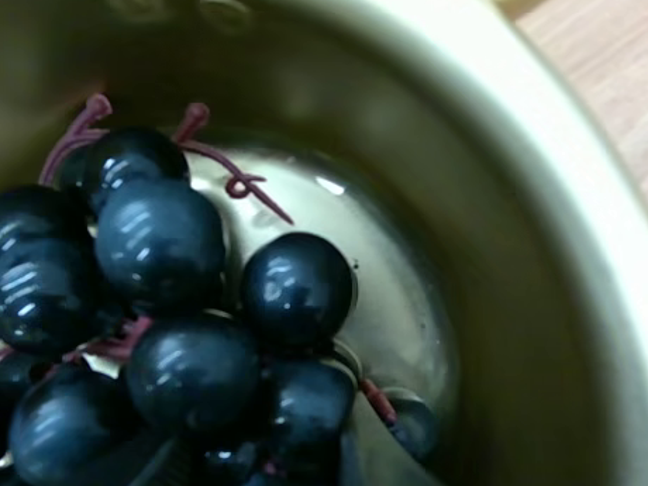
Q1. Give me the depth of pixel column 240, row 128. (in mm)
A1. 139 mm

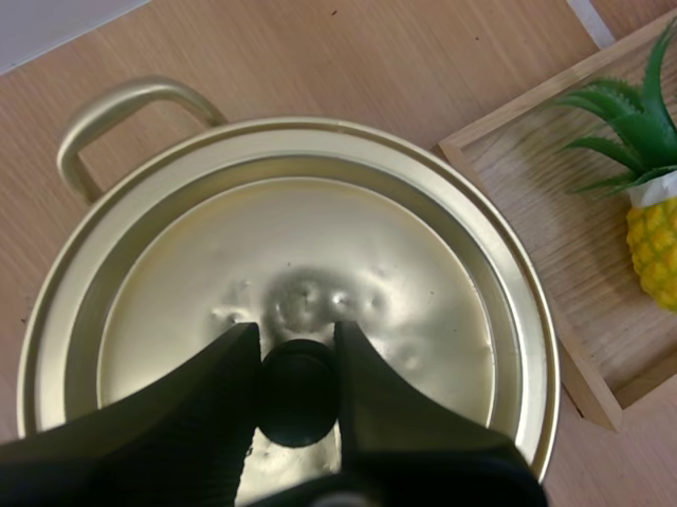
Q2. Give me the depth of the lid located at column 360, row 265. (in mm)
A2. 141 mm

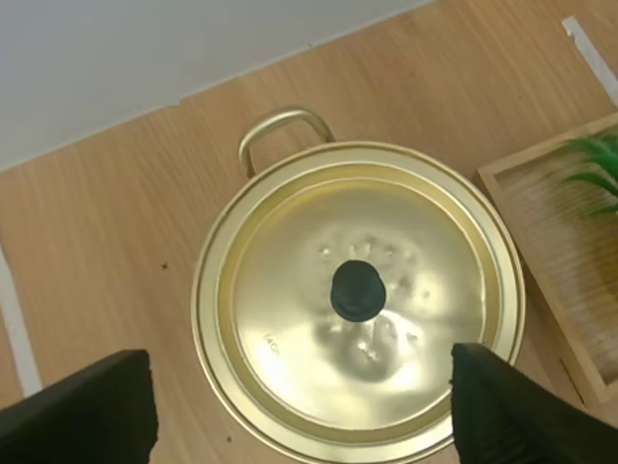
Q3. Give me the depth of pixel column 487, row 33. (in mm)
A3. 394 mm

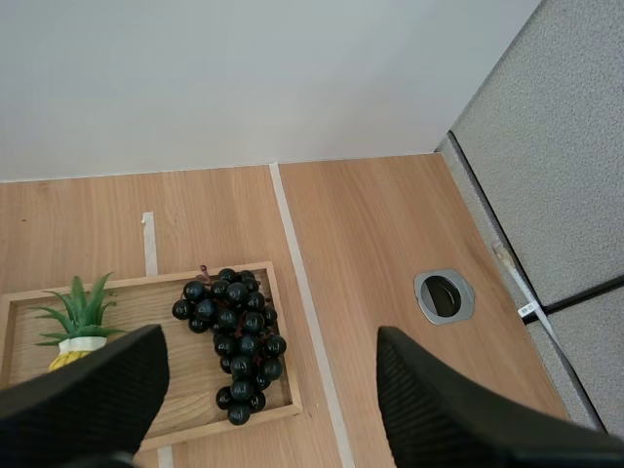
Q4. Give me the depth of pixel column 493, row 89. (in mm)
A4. 468 mm

